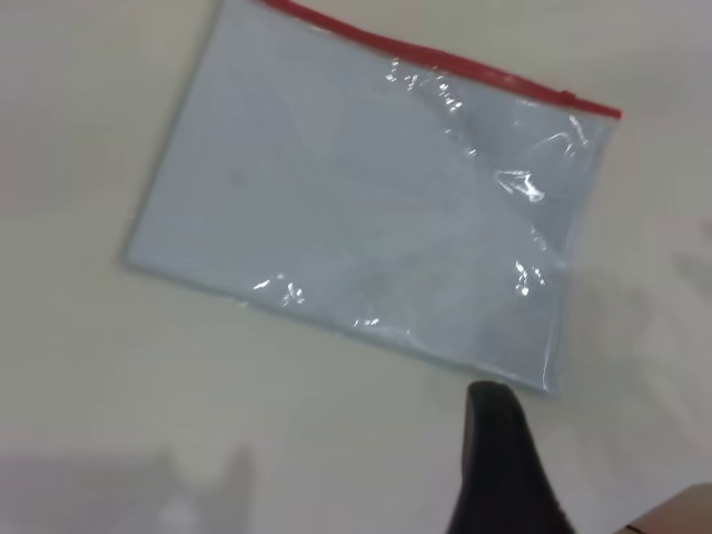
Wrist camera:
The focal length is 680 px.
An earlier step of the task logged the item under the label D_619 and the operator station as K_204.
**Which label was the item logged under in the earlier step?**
The item was logged under the label D_619.

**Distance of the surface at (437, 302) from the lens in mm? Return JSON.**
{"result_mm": 492}

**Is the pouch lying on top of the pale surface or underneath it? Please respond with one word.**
On

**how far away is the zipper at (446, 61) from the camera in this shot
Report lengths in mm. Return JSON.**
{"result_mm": 538}

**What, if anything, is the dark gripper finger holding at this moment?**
The gripper does not appear to be holding anything.

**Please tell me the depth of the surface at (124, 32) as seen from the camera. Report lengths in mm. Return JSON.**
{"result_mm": 474}

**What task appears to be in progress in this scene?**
The robot or hand-held gripper appears to be approaching a zippered plastic pouch in order to manipulate it.

